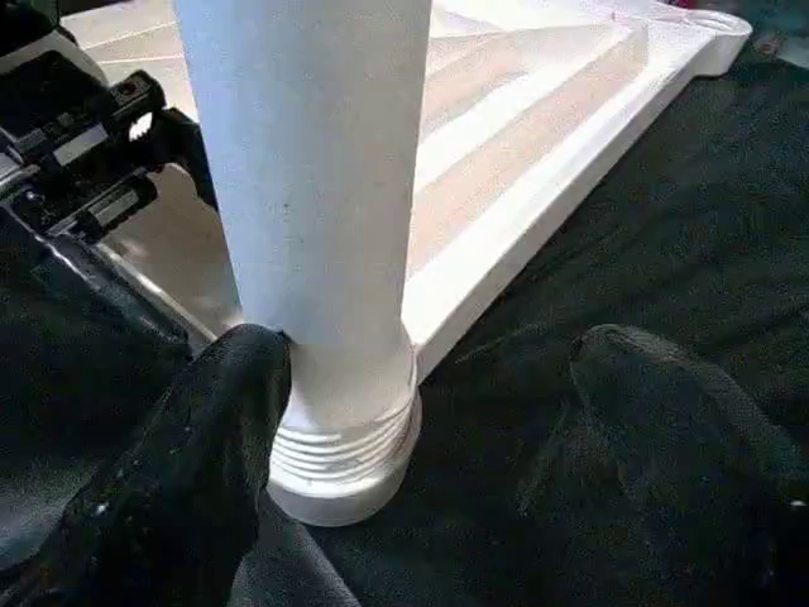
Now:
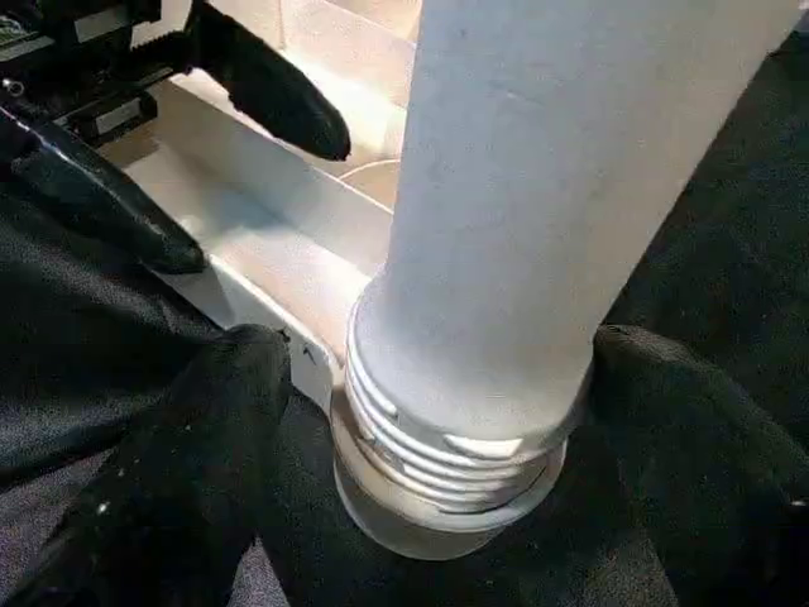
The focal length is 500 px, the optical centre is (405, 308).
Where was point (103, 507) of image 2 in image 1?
on the gripper
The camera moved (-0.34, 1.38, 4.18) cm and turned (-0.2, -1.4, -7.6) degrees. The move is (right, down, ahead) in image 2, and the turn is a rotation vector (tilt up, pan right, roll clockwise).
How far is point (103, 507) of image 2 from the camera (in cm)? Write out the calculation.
Same point in image 1: it moves with the camera, so can't triangulate
Depth by eye ≈ 5.4 cm
